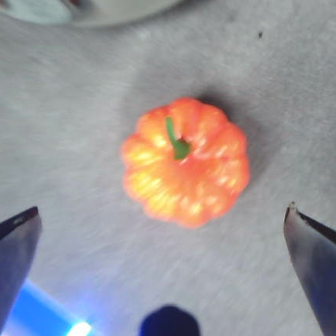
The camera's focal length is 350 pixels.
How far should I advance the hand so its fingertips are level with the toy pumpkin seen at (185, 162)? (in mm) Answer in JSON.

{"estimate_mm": 84}

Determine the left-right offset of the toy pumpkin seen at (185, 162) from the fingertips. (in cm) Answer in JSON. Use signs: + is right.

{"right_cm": 1.4}

